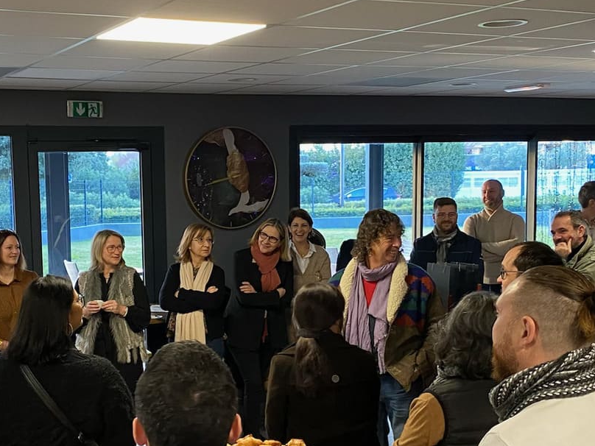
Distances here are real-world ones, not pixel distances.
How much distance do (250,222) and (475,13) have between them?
4309 mm

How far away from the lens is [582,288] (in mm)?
1934

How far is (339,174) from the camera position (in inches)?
355

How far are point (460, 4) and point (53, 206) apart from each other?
4513mm

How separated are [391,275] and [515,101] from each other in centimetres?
572

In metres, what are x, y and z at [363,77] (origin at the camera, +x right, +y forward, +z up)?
(0.50, 7.05, 1.13)

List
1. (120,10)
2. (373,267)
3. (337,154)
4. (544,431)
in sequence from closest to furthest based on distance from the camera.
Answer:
(544,431)
(120,10)
(373,267)
(337,154)

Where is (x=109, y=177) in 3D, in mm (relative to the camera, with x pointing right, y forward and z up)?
(-1670, 7706, 403)

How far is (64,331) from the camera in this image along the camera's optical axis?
9.43ft

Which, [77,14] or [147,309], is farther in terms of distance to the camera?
[147,309]

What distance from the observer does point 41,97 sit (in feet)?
23.8

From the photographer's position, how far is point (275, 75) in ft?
21.8

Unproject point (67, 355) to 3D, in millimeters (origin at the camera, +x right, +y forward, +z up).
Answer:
(-782, 2912, -452)

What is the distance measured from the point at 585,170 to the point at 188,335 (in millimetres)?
6392

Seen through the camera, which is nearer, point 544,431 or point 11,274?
point 544,431

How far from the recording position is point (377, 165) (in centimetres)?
928

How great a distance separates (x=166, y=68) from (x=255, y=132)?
92.2 inches

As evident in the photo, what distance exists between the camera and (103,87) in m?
7.17

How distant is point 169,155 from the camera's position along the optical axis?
7.88 meters

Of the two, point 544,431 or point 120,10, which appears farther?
point 120,10

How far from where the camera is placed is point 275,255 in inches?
244

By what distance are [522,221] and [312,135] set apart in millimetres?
2390

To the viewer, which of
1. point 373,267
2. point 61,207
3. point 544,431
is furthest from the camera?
point 61,207
